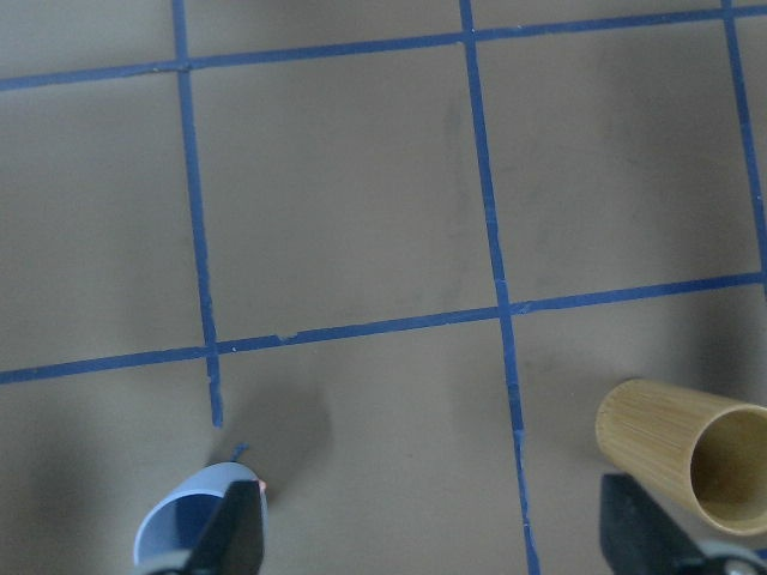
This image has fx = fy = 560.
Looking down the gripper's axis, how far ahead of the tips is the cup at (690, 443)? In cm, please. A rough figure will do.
18 cm

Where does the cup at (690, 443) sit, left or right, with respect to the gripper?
Right

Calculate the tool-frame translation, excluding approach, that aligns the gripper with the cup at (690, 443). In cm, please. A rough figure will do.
Right: 18 cm and down: 6 cm

